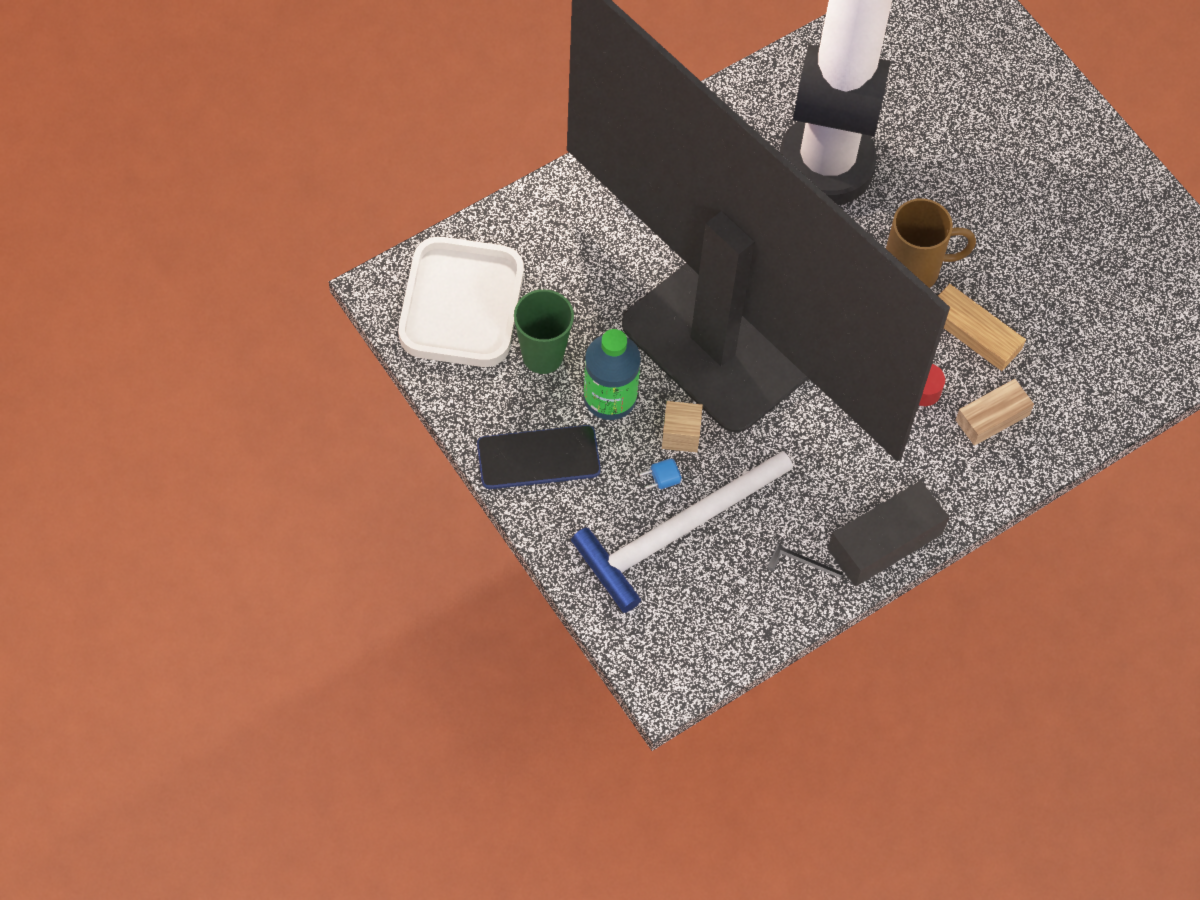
Side to side, the width of the block seen at (x=888, y=533) is about 0.07 meters.
Side to side, the width of the tray is about 0.14 meters.
The longest side of the block seen at (x=888, y=533) is approximately 0.14 meters.
The depth of the cube seen at (x=682, y=426) is 2.96 meters.
The distance of the cube seen at (x=682, y=426) from the block seen at (x=888, y=533) is about 0.28 meters.
